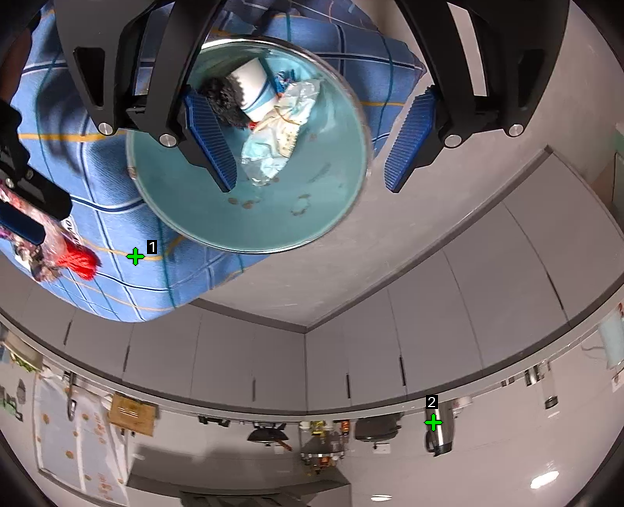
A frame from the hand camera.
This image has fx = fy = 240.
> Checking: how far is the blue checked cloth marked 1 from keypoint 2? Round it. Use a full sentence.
The blue checked cloth marked 1 and keypoint 2 sit about 116 cm from each other.
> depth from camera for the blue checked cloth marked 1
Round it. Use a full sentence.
Seen from the camera, the blue checked cloth marked 1 lies at a depth of 24 cm.
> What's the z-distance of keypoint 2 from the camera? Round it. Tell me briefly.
Looking through the camera, keypoint 2 is about 74 cm away.
